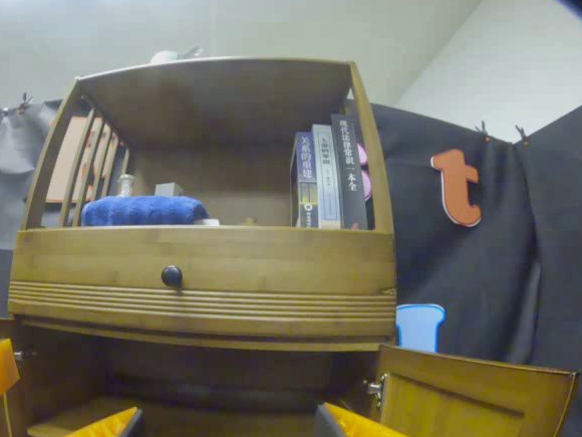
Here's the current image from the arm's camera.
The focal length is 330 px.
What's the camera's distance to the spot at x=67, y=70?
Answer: The depth is 190.4 centimeters.
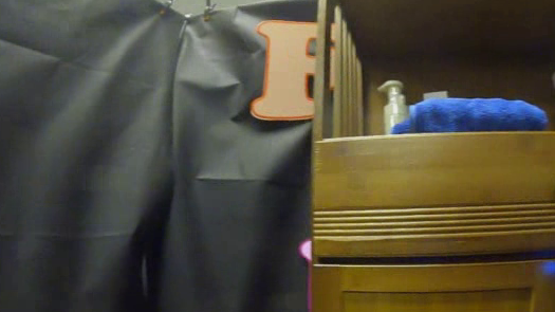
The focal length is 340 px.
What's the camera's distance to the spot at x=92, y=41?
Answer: The depth is 58.6 centimeters.
